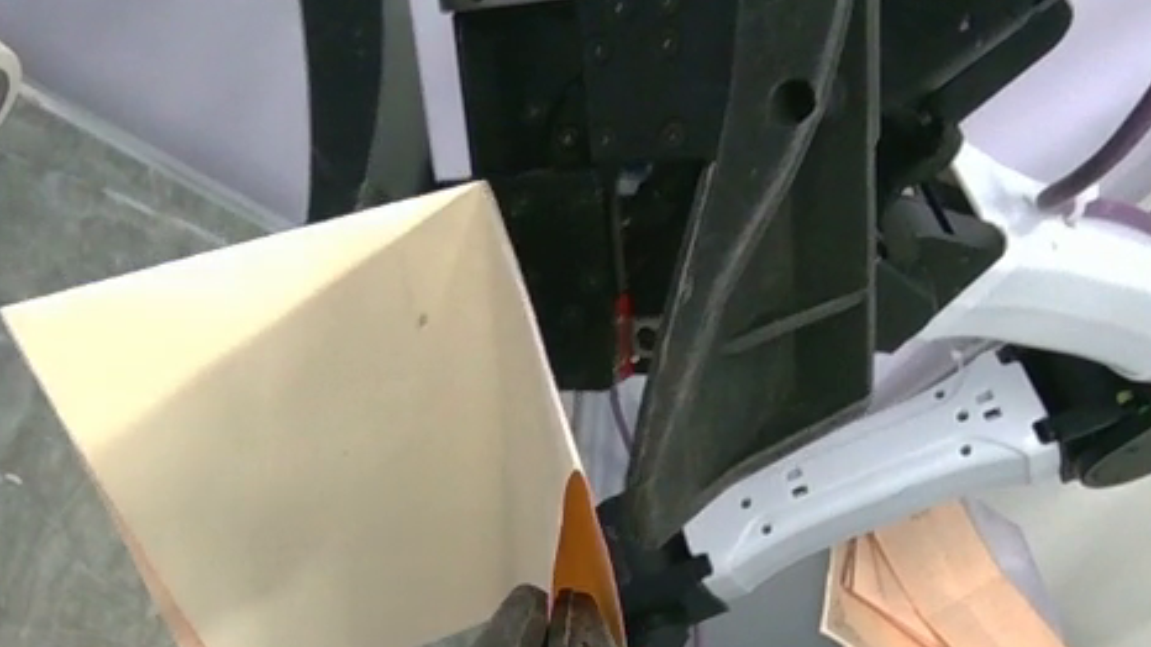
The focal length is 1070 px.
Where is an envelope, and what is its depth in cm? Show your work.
Location: (297, 384)
Endpoints: (119, 526), (562, 408)
Apparent size = sqrt((562 - 119)^2 + (526 - 408)^2) = 458 px
Real size ≈ 7.3 cm
Distance = focal length * real size / apparent size = 1070 * 7.3 / 458 = 17.1 cm
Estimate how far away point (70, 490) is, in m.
0.55
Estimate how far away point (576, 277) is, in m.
0.24
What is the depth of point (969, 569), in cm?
98.3
